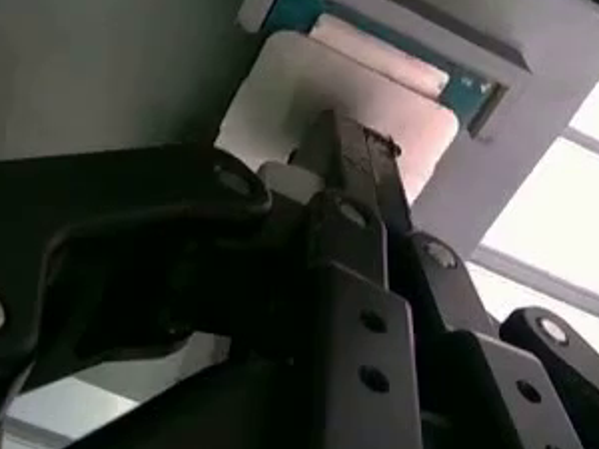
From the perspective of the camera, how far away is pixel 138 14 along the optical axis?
0.534 ft

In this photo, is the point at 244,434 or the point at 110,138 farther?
the point at 110,138

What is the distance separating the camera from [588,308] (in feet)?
0.68

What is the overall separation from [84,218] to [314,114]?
7.6 cm

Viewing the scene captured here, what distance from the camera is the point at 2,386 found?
0.07m

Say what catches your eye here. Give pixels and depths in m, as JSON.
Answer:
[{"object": "cpu", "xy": [278, 106], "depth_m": 0.157}]

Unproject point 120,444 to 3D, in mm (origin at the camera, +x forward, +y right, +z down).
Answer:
(71, -16, 20)

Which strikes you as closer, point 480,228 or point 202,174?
point 202,174

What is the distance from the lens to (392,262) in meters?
0.12

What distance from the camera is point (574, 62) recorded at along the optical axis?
0.16m

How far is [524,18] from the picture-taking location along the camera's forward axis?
15.9 cm

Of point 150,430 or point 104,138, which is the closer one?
point 150,430

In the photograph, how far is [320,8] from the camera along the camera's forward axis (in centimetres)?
14.9

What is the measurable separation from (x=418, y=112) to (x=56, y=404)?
142 mm

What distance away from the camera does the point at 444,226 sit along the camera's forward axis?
187mm

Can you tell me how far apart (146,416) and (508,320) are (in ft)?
0.21

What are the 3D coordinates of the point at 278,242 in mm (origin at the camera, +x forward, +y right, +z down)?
(113, -3, 2)

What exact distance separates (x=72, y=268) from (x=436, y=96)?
0.291 feet
